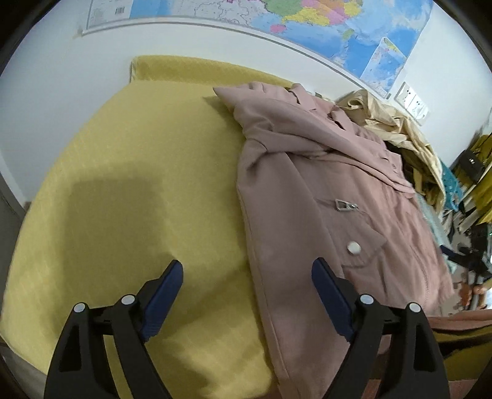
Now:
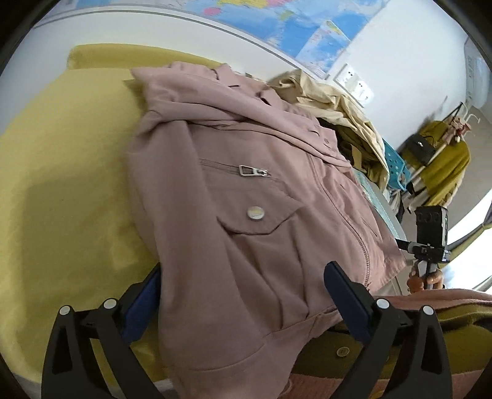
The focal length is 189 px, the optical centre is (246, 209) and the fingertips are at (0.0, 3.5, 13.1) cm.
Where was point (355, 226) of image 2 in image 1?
[420, 256]
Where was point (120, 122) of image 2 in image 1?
[209, 143]
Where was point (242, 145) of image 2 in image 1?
[334, 178]
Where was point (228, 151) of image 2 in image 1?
[324, 185]
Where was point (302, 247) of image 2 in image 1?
[387, 280]
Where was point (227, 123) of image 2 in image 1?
[319, 154]
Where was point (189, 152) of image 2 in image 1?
[303, 190]
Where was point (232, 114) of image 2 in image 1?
[324, 146]
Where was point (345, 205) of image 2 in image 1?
[412, 235]
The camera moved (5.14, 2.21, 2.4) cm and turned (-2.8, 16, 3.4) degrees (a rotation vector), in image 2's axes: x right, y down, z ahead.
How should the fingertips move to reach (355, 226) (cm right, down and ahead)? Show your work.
Match in image 1: (420, 256)
Lens distortion: too large to triangulate
Estimated depth: about 22.5 cm
Right of the camera: about 14.6 cm
Down from the camera: about 2.4 cm
Offset = (right, down, depth) - fingertips = (14.6, 2.4, 22.5) - (0.0, 3.5, 13.1) = (14.6, -1.1, 9.4) cm
Between the fingers? no
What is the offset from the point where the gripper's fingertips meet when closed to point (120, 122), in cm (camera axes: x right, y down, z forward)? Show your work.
Match in image 1: (209, 143)
Lens distortion: too large to triangulate
Estimated depth: about 17.4 cm
Right of the camera: about -15.3 cm
Down from the camera: about -10.6 cm
Offset = (right, down, depth) - fingertips = (-15.3, -10.6, 17.4) - (0.0, 3.5, 13.1) = (-15.3, -14.1, 4.3) cm
Between the fingers? no
